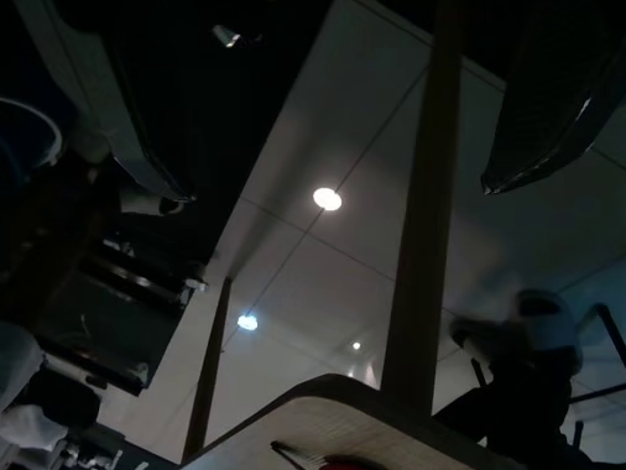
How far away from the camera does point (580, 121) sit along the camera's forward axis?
0.260 ft

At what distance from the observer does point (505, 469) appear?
1.037ft

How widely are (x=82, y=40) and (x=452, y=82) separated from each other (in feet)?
2.043

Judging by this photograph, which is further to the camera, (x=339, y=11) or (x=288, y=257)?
(x=288, y=257)

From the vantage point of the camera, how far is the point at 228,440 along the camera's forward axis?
407mm

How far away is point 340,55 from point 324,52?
3.1cm

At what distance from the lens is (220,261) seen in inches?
60.33

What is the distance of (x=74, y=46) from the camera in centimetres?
6.6

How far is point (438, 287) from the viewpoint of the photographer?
1.653ft

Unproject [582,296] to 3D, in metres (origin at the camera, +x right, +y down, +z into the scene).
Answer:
(0.645, 0.147, 1.218)

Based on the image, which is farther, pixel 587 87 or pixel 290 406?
pixel 290 406

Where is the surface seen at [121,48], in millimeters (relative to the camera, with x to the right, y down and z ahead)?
(-25, -25, 67)

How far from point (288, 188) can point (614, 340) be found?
84.8 centimetres

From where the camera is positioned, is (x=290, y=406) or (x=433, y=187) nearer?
(x=290, y=406)

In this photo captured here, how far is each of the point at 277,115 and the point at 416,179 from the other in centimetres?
58.7

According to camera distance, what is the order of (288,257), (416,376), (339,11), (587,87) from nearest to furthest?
(587,87), (416,376), (339,11), (288,257)

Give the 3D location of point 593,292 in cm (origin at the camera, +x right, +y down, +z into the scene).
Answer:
(66.1, 13.6, 119.9)

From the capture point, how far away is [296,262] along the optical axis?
1437mm

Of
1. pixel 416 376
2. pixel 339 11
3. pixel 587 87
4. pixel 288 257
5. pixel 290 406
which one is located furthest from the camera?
pixel 288 257

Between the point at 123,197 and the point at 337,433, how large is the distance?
1.133 meters

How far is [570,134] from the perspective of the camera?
0.270ft

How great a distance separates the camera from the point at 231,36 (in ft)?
3.043

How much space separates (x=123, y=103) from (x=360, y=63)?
3.079 feet
